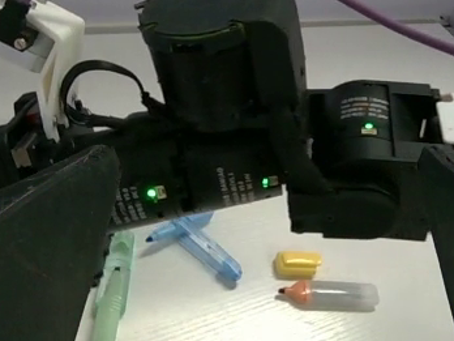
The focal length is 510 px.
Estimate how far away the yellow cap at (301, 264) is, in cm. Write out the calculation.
Actual span ≈ 4.3 cm
Edge pixels: (274, 263), (317, 266)
Apparent span = sqrt((317 - 274)^2 + (266 - 263)^2) = 43 px
Distance = focal length * actual span / apparent span = 510 * 4.3 / 43 = 51.0 cm
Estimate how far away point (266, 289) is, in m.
0.495
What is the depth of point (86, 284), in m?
0.130
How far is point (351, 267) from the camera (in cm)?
54.2
